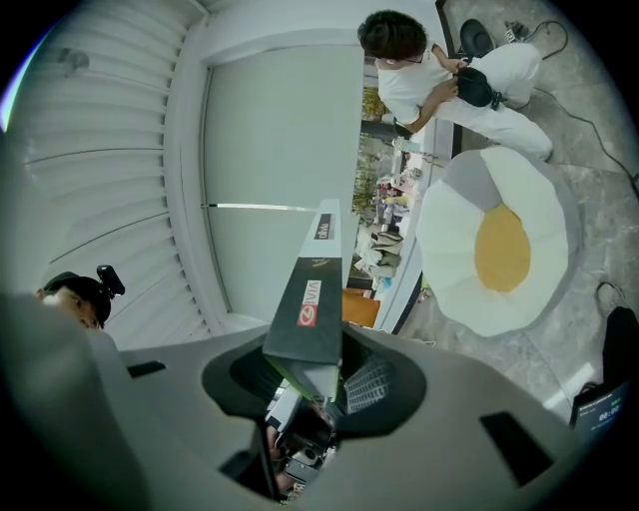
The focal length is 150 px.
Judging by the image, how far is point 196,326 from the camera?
187.5 cm

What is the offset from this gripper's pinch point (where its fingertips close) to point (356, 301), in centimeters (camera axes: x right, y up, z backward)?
(45.5, -50.7, -154.4)

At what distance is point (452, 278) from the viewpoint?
0.693m

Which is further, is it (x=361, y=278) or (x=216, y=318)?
(x=216, y=318)

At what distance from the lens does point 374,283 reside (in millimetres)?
1582

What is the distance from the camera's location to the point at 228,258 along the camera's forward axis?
1820 millimetres

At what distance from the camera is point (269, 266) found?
1773mm

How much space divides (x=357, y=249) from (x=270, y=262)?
107.6cm

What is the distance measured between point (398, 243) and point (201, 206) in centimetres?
220.0

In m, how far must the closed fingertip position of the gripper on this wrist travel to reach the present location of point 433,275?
1.022

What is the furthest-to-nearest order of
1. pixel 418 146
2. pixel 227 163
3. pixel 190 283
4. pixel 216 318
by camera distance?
1. pixel 216 318
2. pixel 190 283
3. pixel 227 163
4. pixel 418 146

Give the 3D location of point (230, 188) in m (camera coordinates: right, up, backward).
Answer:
(-0.951, 0.707, -1.427)

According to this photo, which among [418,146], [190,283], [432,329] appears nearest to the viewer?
[418,146]

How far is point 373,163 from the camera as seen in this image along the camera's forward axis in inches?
59.25

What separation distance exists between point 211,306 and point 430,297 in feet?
9.352

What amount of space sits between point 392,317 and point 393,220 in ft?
3.695

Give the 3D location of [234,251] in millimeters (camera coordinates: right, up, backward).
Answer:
(-1052, 27, -1751)

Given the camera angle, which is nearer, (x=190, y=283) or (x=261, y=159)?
(x=261, y=159)

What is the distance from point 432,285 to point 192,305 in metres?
2.875

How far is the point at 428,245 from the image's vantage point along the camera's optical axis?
85.6 centimetres

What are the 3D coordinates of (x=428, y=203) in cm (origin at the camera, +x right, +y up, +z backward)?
(69.0, 31.2, -78.7)

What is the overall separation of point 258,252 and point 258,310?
1033 millimetres

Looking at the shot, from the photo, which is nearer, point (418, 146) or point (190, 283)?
point (418, 146)

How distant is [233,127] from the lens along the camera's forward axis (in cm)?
115.3

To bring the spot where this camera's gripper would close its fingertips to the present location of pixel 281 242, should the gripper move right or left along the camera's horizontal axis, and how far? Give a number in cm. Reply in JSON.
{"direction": "left", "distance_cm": 39.5}

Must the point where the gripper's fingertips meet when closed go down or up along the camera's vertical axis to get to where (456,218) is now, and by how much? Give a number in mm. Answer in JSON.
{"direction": "up", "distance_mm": 252}

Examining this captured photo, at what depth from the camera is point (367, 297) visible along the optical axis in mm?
1776
